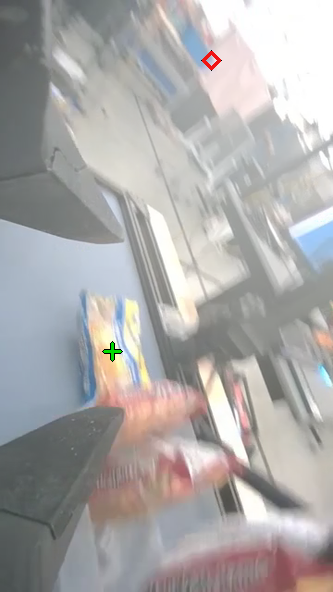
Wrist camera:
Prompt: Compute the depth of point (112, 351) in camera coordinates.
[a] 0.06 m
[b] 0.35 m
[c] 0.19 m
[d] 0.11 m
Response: b

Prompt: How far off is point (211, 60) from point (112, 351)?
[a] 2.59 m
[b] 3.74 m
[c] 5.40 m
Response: c

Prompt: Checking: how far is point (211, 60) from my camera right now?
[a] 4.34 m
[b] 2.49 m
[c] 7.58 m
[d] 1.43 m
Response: a

